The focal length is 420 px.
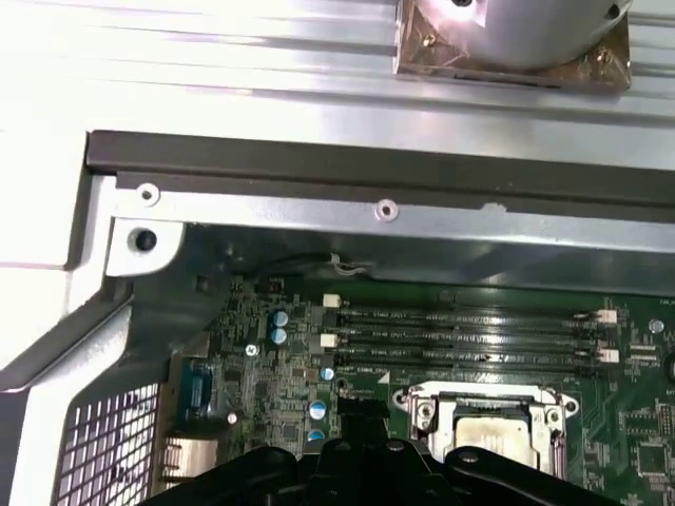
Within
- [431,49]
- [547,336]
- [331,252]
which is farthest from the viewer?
[431,49]

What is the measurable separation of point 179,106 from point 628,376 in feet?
1.037

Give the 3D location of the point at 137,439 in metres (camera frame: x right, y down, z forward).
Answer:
(-0.082, 0.074, 0.171)

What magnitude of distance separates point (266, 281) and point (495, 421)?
14.5 centimetres

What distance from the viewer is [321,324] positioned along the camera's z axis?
8.55 inches

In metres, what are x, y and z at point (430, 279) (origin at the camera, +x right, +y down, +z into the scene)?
(0.053, 0.011, 0.231)

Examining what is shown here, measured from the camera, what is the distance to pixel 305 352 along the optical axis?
232mm

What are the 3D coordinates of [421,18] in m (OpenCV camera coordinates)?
(0.059, -0.165, 0.284)

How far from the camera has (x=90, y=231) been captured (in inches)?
3.44

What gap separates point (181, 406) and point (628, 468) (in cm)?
24.4

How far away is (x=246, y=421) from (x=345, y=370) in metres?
0.060

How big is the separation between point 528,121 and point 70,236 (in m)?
0.290

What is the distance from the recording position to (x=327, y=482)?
9.6 cm

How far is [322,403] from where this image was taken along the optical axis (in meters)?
0.227

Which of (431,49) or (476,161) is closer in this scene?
(476,161)

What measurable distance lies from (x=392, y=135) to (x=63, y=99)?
0.214m

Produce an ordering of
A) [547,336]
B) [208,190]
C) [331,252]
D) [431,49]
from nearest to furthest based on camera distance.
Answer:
[208,190]
[331,252]
[547,336]
[431,49]

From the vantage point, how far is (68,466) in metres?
0.123

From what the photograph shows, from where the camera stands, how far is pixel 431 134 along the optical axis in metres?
0.280

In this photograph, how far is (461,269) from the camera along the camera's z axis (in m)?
0.208

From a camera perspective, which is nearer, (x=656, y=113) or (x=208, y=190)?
(x=208, y=190)

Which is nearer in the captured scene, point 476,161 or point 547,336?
point 476,161

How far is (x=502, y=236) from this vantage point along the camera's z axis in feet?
0.294
